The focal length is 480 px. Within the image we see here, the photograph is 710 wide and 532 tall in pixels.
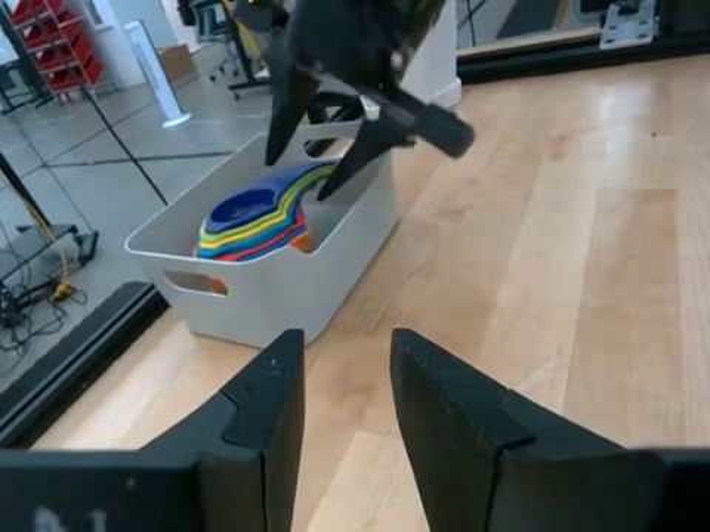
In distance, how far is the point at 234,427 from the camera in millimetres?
61

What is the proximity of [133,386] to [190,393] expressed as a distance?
0.166 ft

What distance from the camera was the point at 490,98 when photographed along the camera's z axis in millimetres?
585

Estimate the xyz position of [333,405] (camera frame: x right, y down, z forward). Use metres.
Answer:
(-0.013, 0.078, 0.268)

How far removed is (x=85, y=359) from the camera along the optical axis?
0.33 meters

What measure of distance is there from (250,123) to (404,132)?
363.5cm

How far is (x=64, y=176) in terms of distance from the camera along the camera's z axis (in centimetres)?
367.5

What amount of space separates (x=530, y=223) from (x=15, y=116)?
603.3cm

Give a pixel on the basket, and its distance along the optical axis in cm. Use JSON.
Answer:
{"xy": [277, 281], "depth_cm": 27.5}

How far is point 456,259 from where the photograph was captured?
0.35 metres

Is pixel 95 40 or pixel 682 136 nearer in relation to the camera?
pixel 682 136

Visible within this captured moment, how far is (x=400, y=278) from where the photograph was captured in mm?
348

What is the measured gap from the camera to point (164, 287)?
314 mm

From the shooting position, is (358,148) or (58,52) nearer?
(358,148)

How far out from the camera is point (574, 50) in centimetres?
58.8

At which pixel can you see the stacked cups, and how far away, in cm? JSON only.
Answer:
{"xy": [264, 222], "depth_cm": 30.8}

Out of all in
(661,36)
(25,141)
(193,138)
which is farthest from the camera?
(25,141)

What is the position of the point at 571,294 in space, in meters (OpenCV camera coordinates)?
(0.127, 0.017, 0.295)

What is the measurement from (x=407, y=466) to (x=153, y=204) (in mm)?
2959
